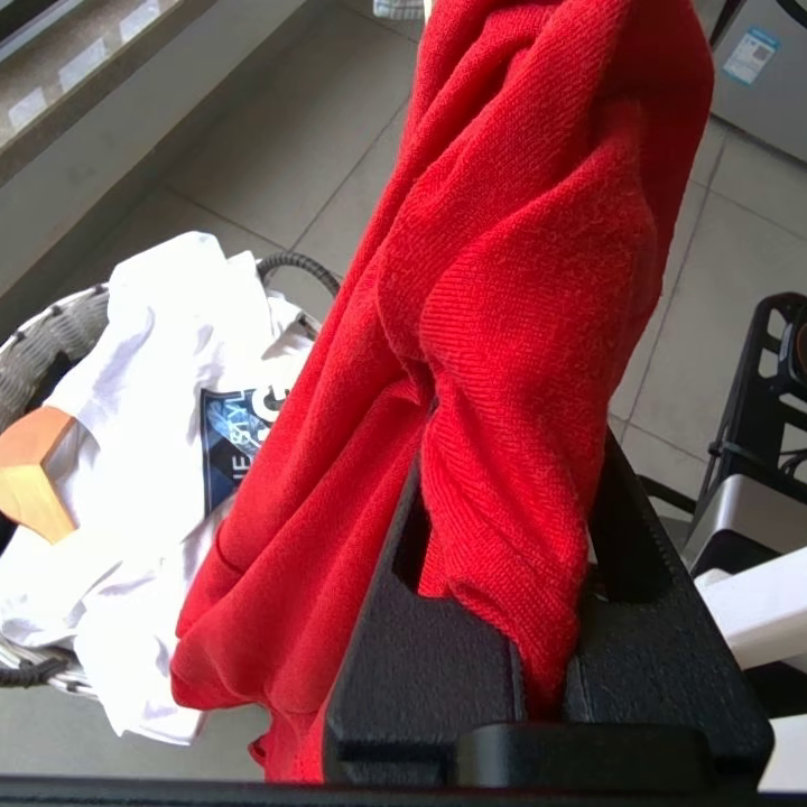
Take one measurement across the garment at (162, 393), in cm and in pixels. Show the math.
Actual span ≈ 39.2 cm
Opposite edges: (82, 667), (209, 235)
Span in pixels = √((209 − 82)² + (667 − 235)²) = 450 px
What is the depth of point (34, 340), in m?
0.648
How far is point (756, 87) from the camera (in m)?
1.382
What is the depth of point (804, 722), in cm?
35.2
